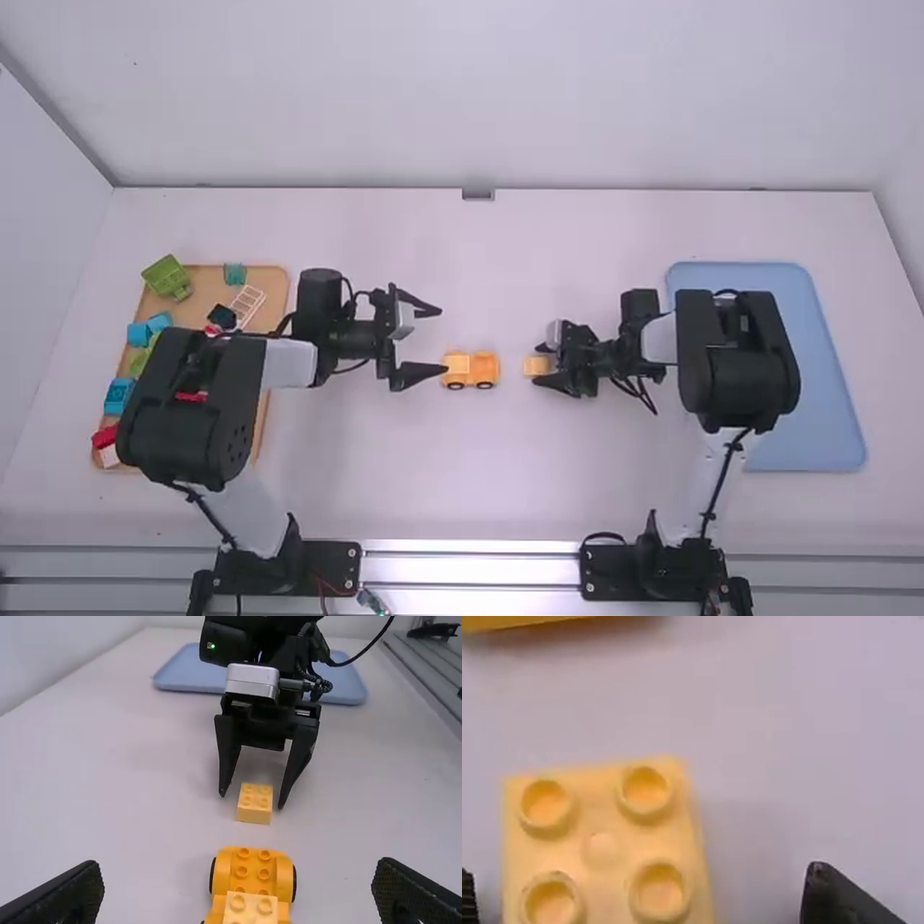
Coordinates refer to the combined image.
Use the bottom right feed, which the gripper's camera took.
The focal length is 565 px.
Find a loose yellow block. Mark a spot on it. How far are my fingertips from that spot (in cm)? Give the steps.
Where the fingertips would meet: at (637, 897), depth ≈ 9.5 cm
Loose yellow block: at (603, 913), depth ≈ 8.2 cm
Forward = object depth - fingertip depth = 8.2 - 9.5 = -1.3 cm
Right of the fingertips ≈ -0.5 cm
Down from the fingertips ≈ -0.3 cm
Straight-line distance = √(forward² + right² + down²) = √((-1.3)² + (-0.5)² + (-0.3)²) = 1.4 cm
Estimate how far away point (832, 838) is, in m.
0.11
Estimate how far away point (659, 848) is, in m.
0.09
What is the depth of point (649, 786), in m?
0.10
